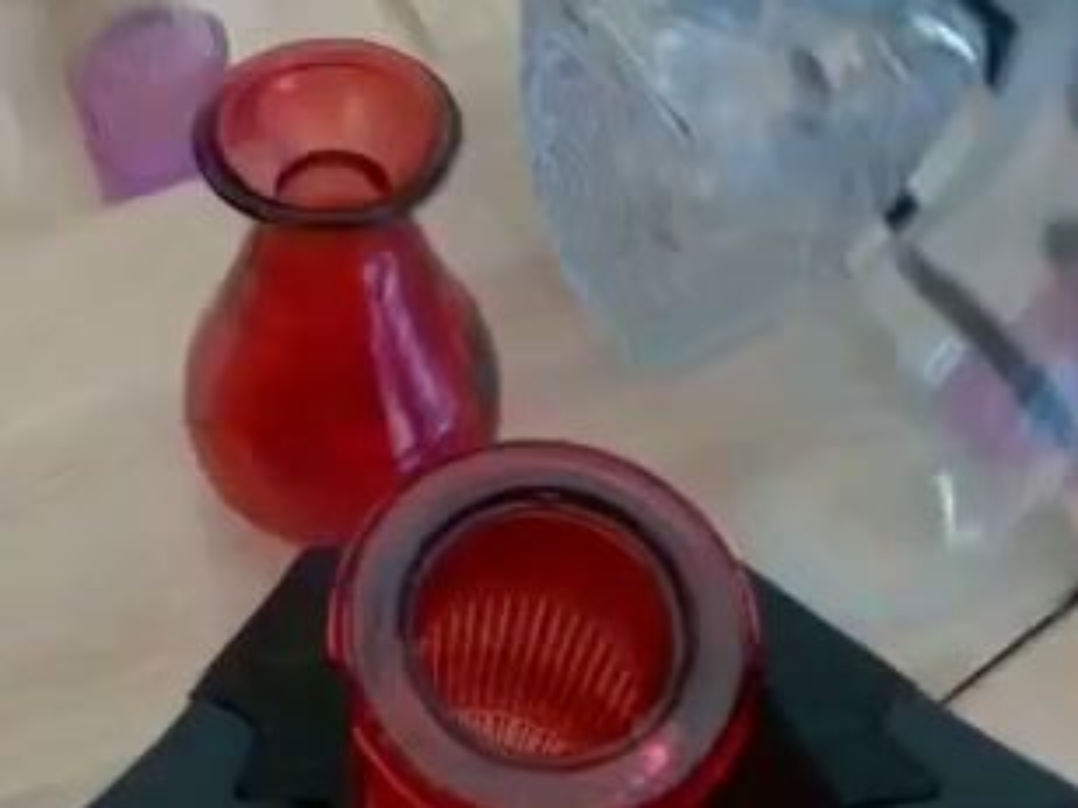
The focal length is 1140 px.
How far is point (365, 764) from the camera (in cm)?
8.3
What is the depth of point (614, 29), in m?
0.210
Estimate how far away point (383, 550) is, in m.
0.089
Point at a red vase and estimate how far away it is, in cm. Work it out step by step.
Location: (341, 397)
Edge pixels: (218, 292), (467, 292)
Apparent size = 467 - 218 = 249 px
Physical size ≈ 4.8 cm
Depth = focal length × physical size / apparent size = 1140 × 4.8 / 249 = 22.0 cm
